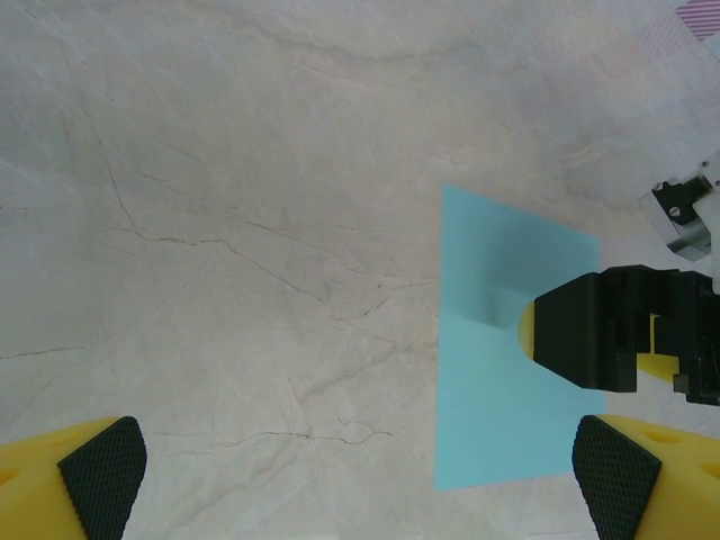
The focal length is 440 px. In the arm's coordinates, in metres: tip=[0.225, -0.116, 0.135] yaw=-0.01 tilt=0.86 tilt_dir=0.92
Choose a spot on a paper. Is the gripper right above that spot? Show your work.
Paper: at (509, 415)
Going straight down, the gripper lands at: (195, 399)
Error right in the picture ≈ 0.207 m
Error up in the picture ≈ -0.022 m
Picture right, in the arm's axes = (cos(yaw), sin(yaw)) = (cos(-0.01), sin(-0.01)) = (1.000, -0.010)
Picture up, in the arm's axes = (-sin(yaw), cos(yaw)) = (0.010, 1.000)
Move = error right * picture right + error up * picture up = 0.207 * (1.000, -0.010) + (-0.022) * (0.010, 1.000) = (0.207, -0.024) m
Target = tip + move = (0.225, -0.116) + (0.207, -0.024) = (0.432, -0.140) m
Length of the move = sqrt(0.207^2 + (-0.024)^2) = 0.208 m
Lined up (within 0.02 m)? 0.208 >= 0.02, so no
